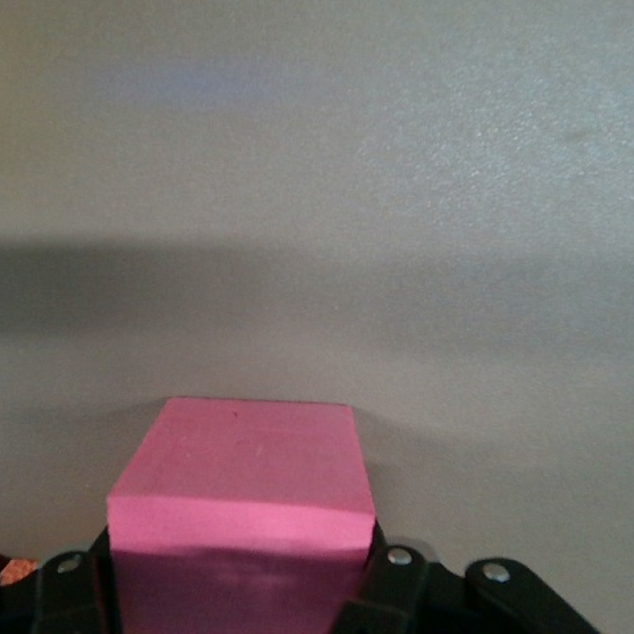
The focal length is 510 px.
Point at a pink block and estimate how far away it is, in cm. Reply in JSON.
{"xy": [242, 514], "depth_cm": 10.8}
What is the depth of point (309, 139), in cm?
15.2
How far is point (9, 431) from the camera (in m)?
0.177
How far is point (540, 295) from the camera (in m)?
0.158
